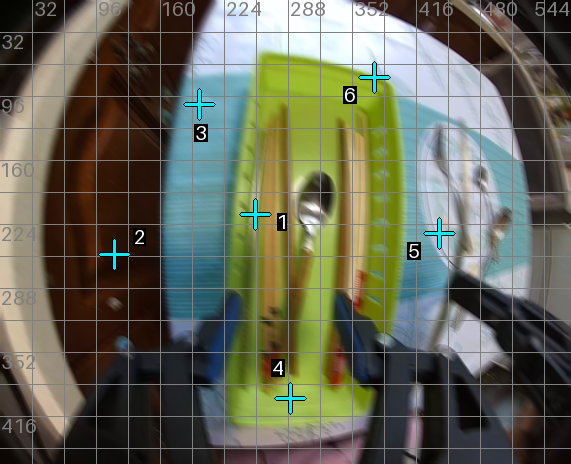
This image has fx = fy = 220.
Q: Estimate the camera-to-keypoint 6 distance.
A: approximately 13.0 cm
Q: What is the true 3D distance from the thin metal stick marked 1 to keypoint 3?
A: approximately 11.2 cm
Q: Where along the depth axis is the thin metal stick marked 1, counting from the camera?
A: approximately 15.4 cm
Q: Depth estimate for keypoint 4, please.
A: approximately 14.7 cm
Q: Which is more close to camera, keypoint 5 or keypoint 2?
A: keypoint 5
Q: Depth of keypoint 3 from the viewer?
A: approximately 15.3 cm
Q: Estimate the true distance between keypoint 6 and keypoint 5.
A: approximately 16.1 cm
